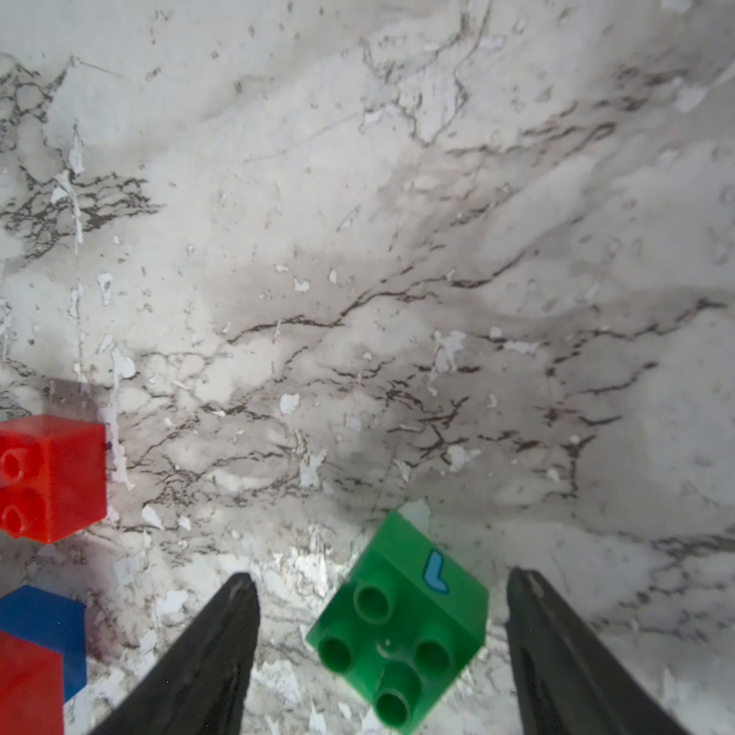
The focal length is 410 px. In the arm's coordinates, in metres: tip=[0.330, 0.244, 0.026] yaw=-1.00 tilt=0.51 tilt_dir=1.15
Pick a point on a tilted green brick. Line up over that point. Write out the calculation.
Tilted green brick: at (399, 630)
Where the gripper would land: (376, 600)
Gap right in the image ≈ 0.008 m
Gap up in the image ≈ -0.001 m
Image right, in the arm's axes = (cos(yaw), sin(yaw)) = (cos(-1.00), sin(-1.00)) = (0.540, -0.841)
Image up, in the arm's axes = (-sin(yaw), cos(yaw)) = (0.841, 0.540)
Move = gap right × image right + gap up × image up = 0.008 × (0.540, -0.841) + (-0.001) × (0.841, 0.540) = (0.003, -0.007) m
Target = tip + move = (0.330, 0.244) + (0.003, -0.007) = (0.333, 0.237) m
Distance to move = √(0.003² + (-0.007)²) = 0.008 m
Already lined up (within 0.02 m)? 0.008 < 0.02, so yes
